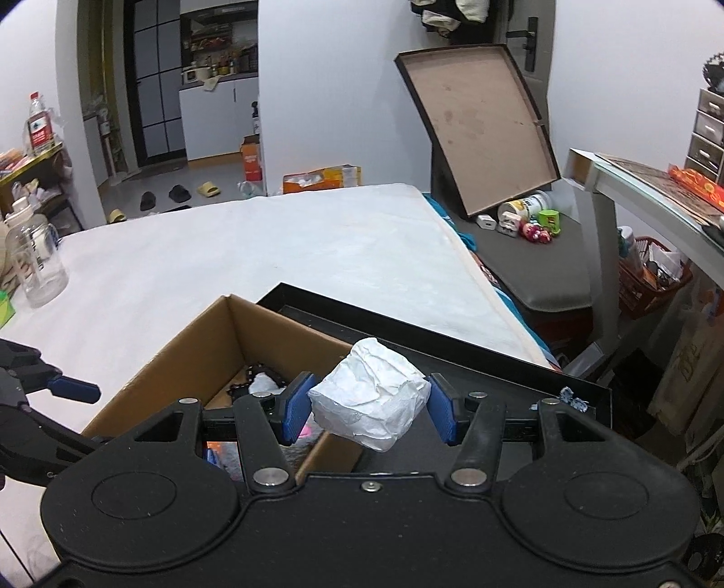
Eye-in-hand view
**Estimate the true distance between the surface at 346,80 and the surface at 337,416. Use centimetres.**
163.8

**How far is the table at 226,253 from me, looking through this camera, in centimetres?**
54.9

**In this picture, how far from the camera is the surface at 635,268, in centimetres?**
43.6

